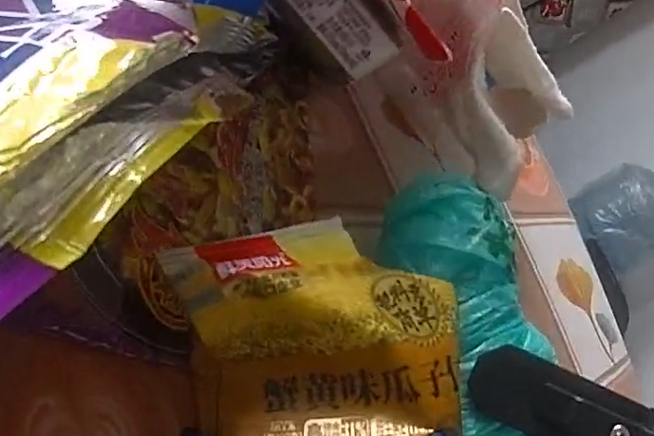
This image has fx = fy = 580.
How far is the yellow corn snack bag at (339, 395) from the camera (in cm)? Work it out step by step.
Actual size: about 5.3 cm
Edges: (202, 418), (457, 376)
Size in the image = sqrt((457 - 202)^2 + (418 - 376)^2) = 258 px
Distance from the camera = focal length * actual size / size in the image = 580 * 5.3 / 258 = 11.9 cm
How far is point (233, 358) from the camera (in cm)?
11.8
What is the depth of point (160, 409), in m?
0.140
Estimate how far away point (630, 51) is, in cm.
137.5
